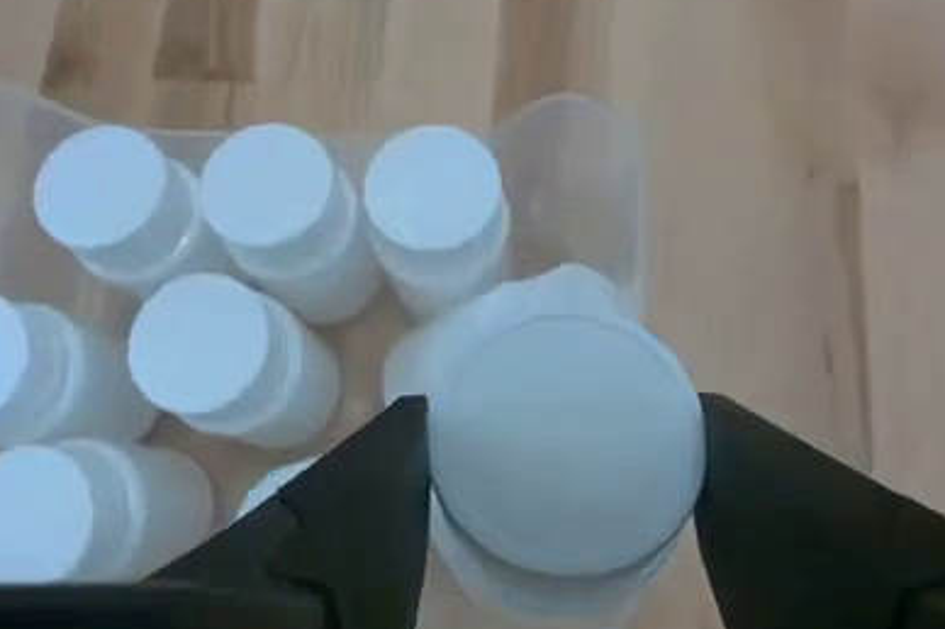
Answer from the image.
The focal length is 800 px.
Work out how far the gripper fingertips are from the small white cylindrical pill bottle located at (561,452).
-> 1.4 cm
